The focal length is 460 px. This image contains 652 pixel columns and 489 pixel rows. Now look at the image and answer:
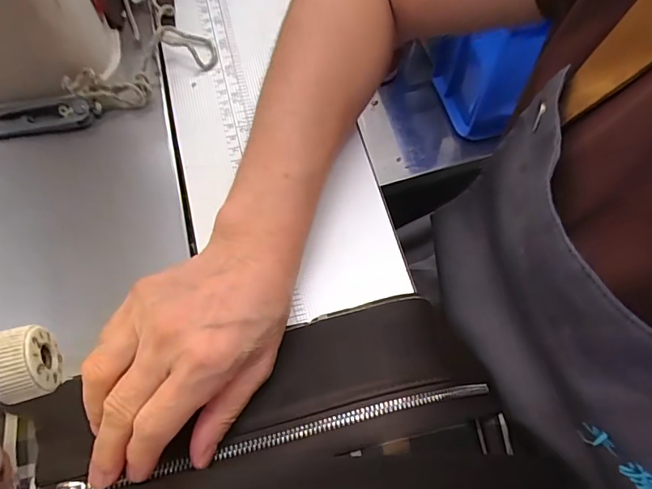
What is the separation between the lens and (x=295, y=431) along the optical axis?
0.226m

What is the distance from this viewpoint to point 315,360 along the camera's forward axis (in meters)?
0.244

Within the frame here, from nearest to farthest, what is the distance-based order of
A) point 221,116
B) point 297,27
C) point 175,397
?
point 175,397 < point 297,27 < point 221,116

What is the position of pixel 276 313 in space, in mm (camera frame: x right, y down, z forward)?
(-25, 36, 230)

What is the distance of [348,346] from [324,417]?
3.9 cm

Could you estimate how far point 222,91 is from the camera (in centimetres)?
33.7

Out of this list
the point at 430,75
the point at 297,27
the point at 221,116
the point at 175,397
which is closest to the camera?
the point at 175,397

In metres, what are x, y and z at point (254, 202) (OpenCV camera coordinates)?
(-0.038, -0.021, 0.251)

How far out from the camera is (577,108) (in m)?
0.216

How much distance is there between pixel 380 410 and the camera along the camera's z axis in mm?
227

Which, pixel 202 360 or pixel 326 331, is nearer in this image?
pixel 202 360

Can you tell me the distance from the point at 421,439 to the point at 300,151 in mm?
165

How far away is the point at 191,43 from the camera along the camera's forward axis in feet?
1.164

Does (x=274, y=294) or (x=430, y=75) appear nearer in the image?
(x=274, y=294)

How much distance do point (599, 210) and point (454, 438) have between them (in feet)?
0.424

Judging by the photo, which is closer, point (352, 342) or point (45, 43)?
point (352, 342)

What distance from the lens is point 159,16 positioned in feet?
1.182

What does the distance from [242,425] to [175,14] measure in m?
0.298

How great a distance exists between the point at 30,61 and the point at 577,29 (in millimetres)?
311

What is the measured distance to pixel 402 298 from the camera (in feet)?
0.850

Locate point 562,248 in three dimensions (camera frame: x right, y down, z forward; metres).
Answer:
(0.091, 0.002, 0.174)

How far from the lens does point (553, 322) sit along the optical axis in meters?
0.202

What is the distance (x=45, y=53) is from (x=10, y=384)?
0.253 meters
